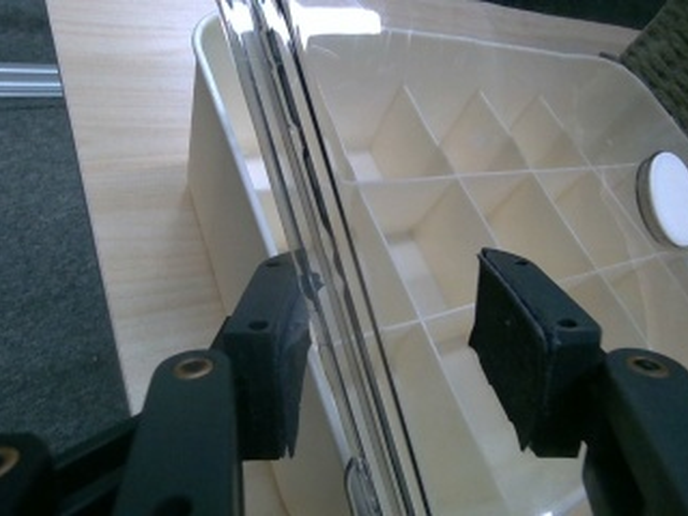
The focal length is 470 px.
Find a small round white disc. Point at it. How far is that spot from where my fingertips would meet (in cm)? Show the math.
Where the fingertips would meet: pixel (391, 285), depth ≈ 11.2 cm
Small round white disc: pixel (669, 198), depth ≈ 27.6 cm
Ahead = object depth - fingertip depth = 27.6 - 11.2 = 16.4 cm
Right of the fingertips ≈ 18.2 cm
Down from the fingertips ≈ -4.2 cm
Distance = √(ahead² + right² + down²) = √(16.4² + 18.2² + (-4.2)²) = 24.9 cm
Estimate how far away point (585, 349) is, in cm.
6.9
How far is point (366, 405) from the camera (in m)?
0.09
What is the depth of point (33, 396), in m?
0.69
